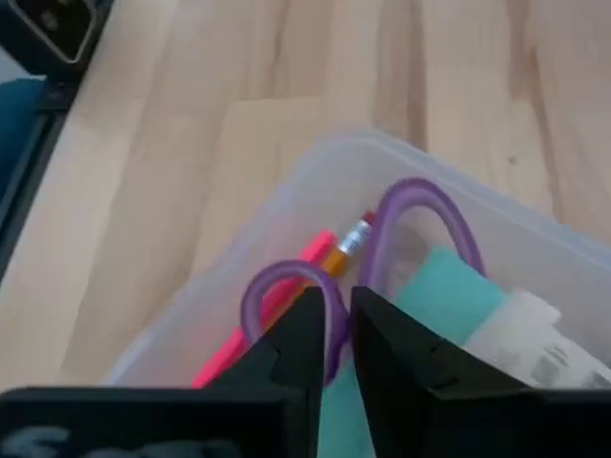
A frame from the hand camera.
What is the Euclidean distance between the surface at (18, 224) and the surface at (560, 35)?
approx. 265 millimeters
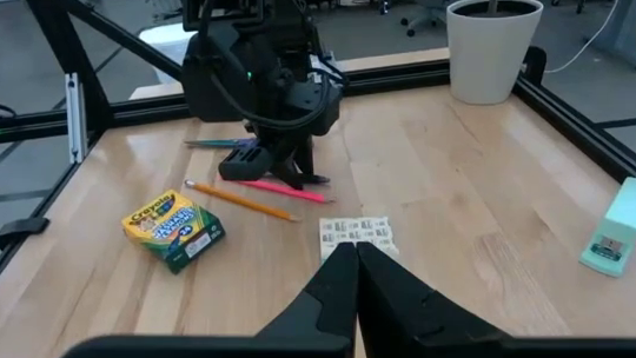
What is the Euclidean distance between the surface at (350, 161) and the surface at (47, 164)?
approx. 2458 millimeters
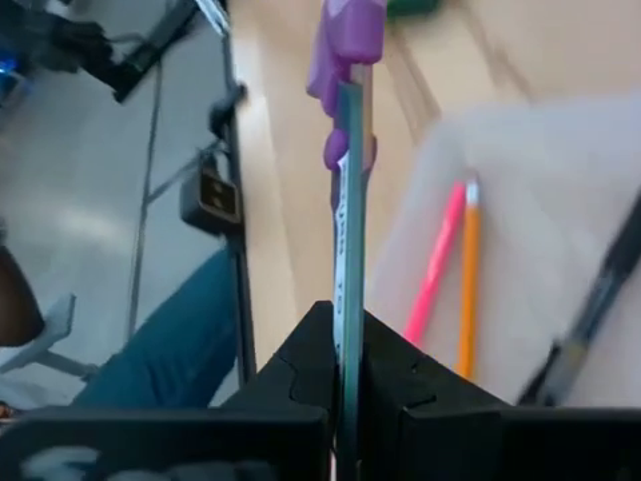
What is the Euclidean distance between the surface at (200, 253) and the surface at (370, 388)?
approx. 1942 millimeters
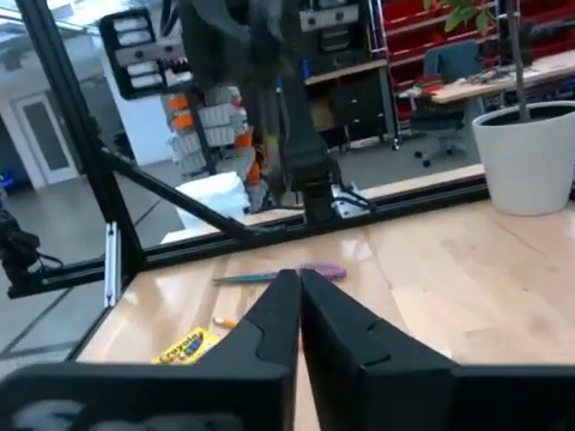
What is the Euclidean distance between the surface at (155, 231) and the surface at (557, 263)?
approx. 3404 millimeters
